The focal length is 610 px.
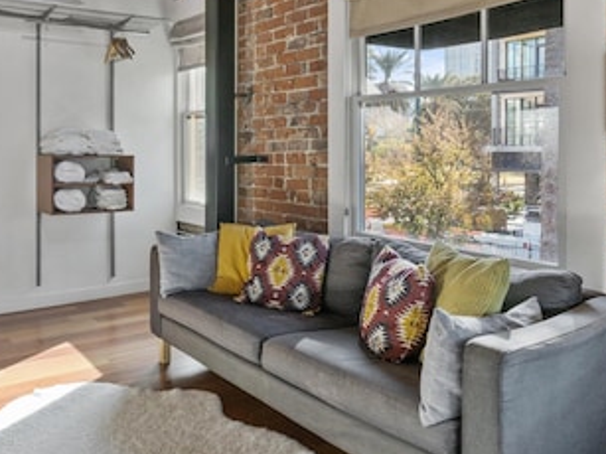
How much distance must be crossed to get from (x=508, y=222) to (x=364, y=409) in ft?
4.06

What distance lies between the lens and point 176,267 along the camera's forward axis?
11.1 feet

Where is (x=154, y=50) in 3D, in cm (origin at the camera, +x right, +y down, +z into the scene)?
(-130, -155, 512)

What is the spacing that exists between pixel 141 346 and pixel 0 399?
39.7 inches

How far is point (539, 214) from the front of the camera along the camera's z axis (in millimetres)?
2826

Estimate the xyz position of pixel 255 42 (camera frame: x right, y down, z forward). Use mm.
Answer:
(-333, -1274, 4102)

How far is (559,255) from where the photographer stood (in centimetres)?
268

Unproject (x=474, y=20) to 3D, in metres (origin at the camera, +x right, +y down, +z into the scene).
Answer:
(0.81, -0.99, 2.97)

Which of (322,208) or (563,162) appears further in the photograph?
(322,208)

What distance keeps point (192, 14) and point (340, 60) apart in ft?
6.71

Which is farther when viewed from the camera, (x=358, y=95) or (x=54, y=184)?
(x=54, y=184)

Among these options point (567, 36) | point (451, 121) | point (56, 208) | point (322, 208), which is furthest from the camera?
point (56, 208)

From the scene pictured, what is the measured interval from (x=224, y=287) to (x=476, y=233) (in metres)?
1.33

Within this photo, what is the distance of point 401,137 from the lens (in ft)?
11.1

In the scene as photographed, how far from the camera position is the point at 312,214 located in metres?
3.81

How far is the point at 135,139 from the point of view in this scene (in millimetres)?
5103

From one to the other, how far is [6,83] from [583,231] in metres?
3.92

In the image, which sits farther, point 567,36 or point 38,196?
point 38,196

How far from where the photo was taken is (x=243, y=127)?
14.0 feet

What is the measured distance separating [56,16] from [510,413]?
13.6 feet

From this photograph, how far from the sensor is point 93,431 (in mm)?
2669

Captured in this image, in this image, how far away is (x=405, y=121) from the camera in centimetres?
335

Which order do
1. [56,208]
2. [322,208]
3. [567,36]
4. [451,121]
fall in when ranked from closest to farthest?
[567,36], [451,121], [322,208], [56,208]
